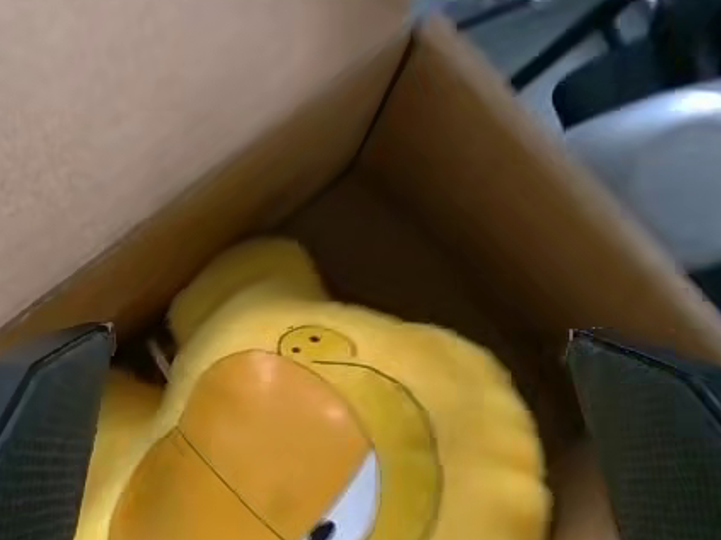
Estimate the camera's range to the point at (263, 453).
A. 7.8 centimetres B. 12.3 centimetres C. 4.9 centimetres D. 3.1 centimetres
B

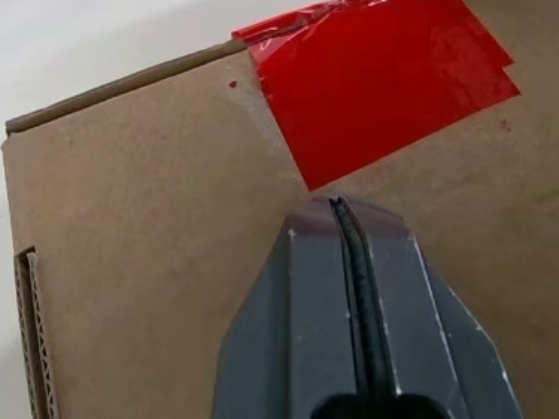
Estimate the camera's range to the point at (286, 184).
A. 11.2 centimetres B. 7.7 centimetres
A

